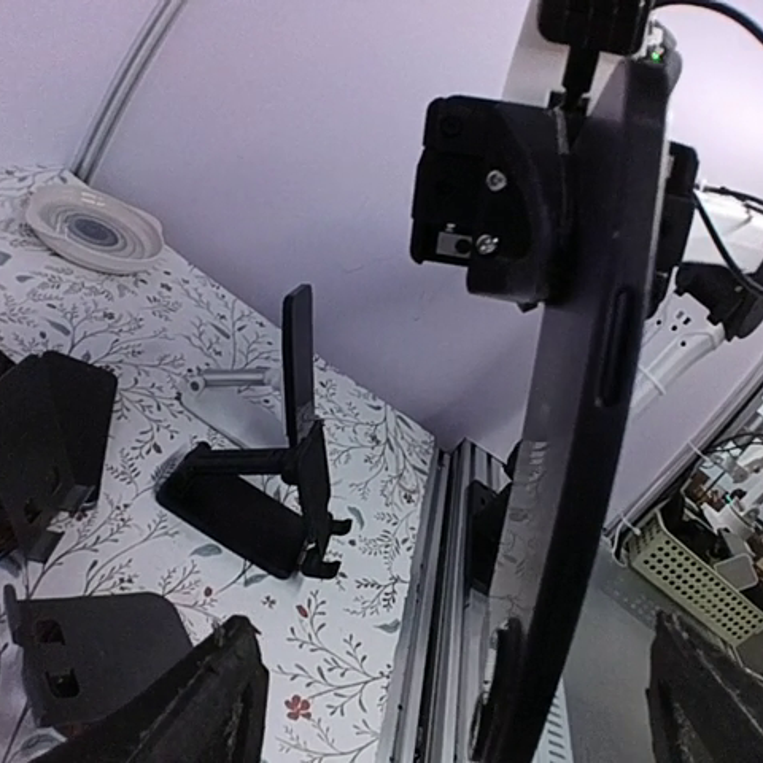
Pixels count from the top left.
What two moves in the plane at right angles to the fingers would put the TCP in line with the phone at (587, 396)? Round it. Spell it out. right two centimetres and up five centimetres
